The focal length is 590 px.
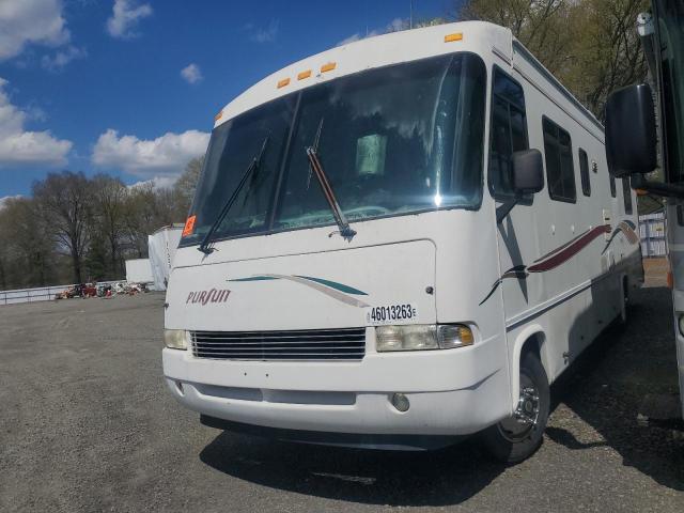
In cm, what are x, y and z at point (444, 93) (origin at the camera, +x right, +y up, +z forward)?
(64, 102, 368)

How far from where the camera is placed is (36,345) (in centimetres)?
1368

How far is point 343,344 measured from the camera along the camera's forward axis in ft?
11.3

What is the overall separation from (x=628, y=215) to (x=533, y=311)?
558 cm

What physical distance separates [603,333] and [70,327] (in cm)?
1563

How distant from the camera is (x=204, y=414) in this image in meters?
4.22

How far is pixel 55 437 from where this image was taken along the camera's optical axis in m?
5.74

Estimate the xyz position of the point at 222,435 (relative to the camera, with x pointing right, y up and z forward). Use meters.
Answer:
(-1.07, -1.61, 5.28)

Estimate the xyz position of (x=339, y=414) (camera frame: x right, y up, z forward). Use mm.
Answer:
(-16, -926, 3453)

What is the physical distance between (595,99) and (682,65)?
20.5m

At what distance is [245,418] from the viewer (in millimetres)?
3846

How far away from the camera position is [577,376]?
21.0ft

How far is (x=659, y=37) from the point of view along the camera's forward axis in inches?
130

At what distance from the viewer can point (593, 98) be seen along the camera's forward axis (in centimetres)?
2153

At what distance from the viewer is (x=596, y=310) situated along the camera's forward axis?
6.30 m

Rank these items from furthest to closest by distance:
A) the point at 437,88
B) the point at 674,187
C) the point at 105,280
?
the point at 105,280 > the point at 437,88 > the point at 674,187

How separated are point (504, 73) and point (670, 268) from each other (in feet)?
5.68

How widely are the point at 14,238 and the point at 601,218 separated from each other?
73244 millimetres

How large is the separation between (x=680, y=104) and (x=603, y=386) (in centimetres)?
355

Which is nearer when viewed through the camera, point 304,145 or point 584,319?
point 304,145

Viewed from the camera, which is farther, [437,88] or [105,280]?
[105,280]

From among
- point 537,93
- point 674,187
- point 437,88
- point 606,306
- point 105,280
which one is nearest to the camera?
point 674,187

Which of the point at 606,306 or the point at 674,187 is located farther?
the point at 606,306
